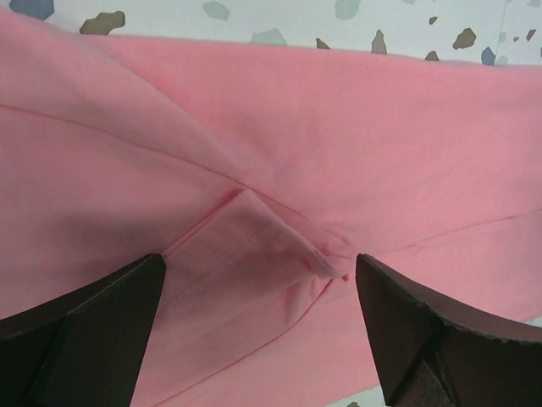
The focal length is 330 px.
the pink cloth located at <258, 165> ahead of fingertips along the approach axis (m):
0.046
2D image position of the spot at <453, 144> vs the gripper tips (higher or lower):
higher
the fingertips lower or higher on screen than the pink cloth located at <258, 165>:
lower
